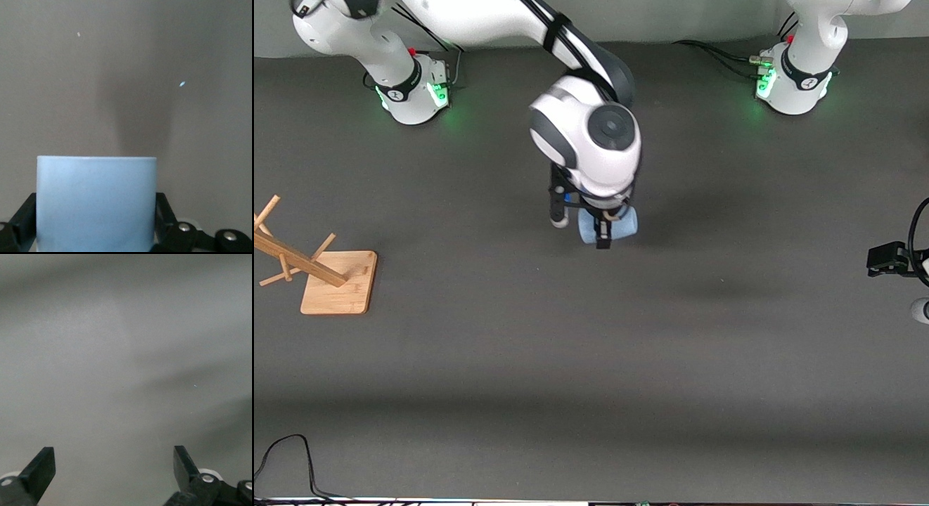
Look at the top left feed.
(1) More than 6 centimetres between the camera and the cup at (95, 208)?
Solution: Yes.
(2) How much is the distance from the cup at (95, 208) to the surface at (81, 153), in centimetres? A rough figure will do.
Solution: Approximately 21 centimetres.
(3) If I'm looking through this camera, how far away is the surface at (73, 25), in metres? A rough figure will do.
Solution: Approximately 0.30 metres.
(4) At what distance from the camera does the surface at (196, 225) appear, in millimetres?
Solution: Approximately 327 millimetres.
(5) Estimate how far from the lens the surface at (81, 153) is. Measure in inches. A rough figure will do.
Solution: Approximately 12 inches.
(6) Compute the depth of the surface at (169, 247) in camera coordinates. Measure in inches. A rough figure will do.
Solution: Approximately 4 inches.
